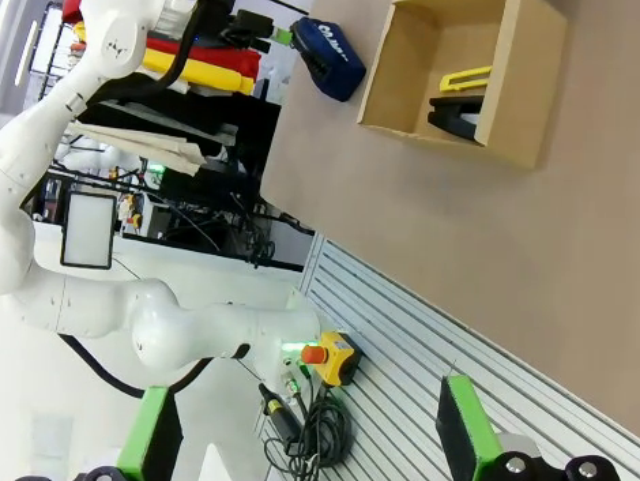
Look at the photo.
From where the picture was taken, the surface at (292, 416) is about 105 centimeters away.
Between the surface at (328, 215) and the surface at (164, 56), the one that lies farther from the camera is the surface at (164, 56).
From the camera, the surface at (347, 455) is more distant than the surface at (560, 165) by 43 centimeters.
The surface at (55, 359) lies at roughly 152 centimeters from the camera.
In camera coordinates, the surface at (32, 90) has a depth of 610 centimeters.
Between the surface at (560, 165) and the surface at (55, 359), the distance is 165 centimeters.
